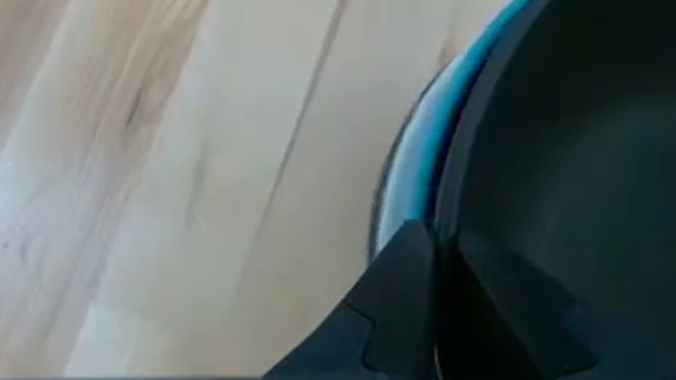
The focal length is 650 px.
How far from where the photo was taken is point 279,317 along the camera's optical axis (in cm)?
22.5

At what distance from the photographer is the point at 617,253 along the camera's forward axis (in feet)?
0.490

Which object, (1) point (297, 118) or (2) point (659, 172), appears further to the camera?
(1) point (297, 118)

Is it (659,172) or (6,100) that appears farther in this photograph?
(6,100)

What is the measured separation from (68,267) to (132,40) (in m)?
0.079

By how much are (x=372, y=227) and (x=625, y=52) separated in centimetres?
11.6

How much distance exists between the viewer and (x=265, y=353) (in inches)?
8.80

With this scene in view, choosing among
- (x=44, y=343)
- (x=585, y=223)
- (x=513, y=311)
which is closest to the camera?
(x=513, y=311)

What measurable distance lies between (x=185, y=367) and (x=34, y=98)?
102 millimetres

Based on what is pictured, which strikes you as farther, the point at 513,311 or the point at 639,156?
the point at 639,156

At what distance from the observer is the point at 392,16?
24.3 cm

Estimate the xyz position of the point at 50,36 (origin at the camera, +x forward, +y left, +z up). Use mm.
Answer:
(222, 98, 53)

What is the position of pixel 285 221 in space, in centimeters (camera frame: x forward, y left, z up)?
(22.9, 1.8, -1.1)

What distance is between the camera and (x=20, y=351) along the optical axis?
8.33 inches

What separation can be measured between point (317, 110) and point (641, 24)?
125 mm

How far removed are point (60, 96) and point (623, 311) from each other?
0.186 meters

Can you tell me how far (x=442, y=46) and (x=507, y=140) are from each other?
119 millimetres

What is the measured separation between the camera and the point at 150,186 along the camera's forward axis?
223mm

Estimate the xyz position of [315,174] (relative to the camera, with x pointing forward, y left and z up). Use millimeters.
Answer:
(232, 8, 6)

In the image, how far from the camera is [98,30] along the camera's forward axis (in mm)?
225

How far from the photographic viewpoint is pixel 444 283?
0.306 ft

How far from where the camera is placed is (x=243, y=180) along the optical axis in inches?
8.97

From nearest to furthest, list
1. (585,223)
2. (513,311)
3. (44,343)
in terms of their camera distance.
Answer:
(513,311) → (585,223) → (44,343)
